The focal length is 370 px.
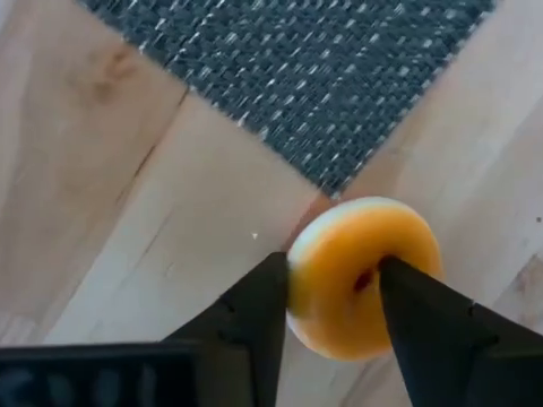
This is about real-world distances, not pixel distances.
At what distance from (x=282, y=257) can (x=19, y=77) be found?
0.081 m

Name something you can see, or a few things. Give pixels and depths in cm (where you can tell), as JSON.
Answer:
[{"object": "ring", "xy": [325, 282]}, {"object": "orange donut", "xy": [361, 275], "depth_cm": 10.4}]

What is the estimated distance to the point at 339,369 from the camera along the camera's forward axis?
0.479 feet

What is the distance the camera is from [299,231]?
12.3cm

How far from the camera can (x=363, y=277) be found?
0.344 feet

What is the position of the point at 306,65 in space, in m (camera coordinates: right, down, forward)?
(0.010, -0.040, 0.106)

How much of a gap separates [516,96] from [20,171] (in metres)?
0.156

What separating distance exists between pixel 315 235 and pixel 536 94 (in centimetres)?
9.6

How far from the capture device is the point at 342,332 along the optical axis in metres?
0.106

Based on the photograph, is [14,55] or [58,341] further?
[58,341]

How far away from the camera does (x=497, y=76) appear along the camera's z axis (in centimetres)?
11.6

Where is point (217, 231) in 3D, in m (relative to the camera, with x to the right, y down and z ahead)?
(-0.017, 0.009, 0.118)

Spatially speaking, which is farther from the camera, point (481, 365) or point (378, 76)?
point (378, 76)

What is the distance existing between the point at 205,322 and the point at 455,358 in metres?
0.045

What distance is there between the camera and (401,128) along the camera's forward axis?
0.117 meters

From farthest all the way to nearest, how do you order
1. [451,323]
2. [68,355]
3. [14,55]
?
1. [14,55]
2. [451,323]
3. [68,355]

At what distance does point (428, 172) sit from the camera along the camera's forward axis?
0.124 meters

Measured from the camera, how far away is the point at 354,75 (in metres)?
0.109
